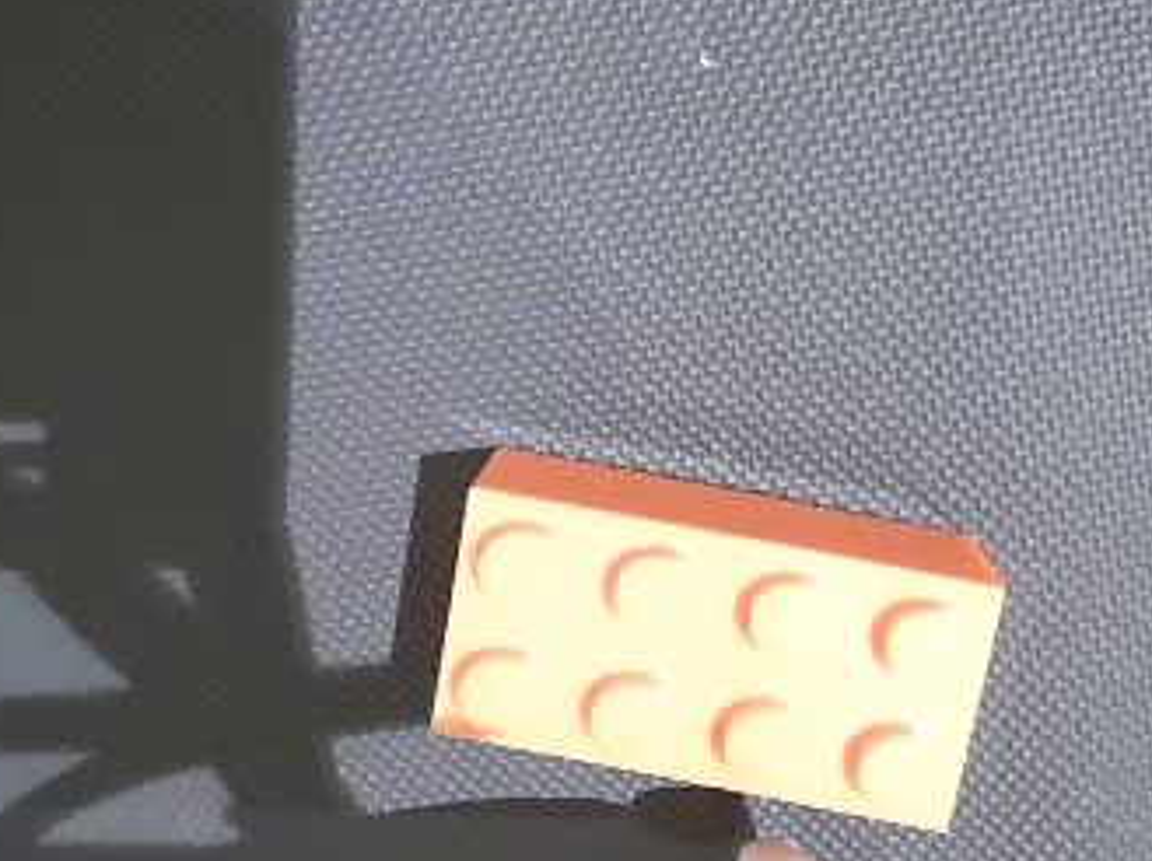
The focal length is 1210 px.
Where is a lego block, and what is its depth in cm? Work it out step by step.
Pixel: (681, 631)
Endpoints: (455, 586), (978, 688)
Apparent size = √((978 - 455)² + (688 - 586)²) = 533 px
True size ≈ 3.6 cm
Distance from the camera = focal length · true size / apparent size = 1210 · 3.6 / 533 = 8.2 cm
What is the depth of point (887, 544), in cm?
8.4
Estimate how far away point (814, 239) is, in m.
0.088
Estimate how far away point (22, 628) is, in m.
0.092
